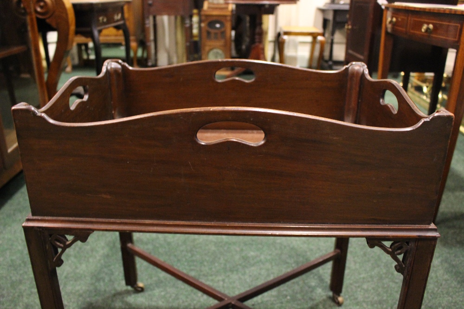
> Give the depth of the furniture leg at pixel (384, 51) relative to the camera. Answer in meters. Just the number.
1.870
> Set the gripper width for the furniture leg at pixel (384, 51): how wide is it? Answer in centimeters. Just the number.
3.3
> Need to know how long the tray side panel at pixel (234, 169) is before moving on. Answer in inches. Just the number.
25.0
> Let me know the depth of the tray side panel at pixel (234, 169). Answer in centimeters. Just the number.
97.7
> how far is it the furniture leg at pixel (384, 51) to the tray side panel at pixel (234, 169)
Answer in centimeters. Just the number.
104.9
